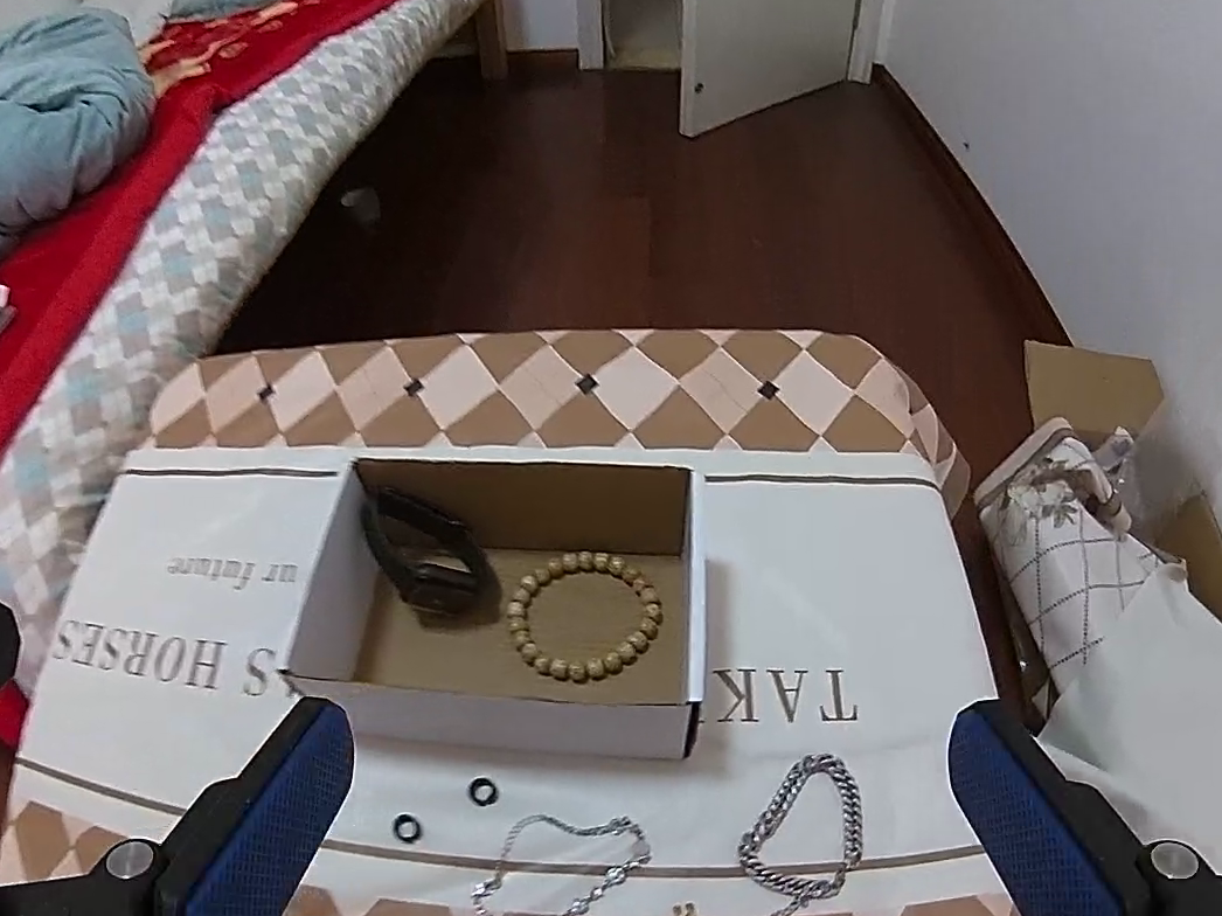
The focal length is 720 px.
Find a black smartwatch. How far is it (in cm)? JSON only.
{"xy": [423, 582], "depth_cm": 33.9}
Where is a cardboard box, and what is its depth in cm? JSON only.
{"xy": [352, 624], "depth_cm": 34.8}
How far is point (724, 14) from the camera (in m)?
1.465
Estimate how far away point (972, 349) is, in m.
1.212
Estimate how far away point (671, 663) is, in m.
0.357
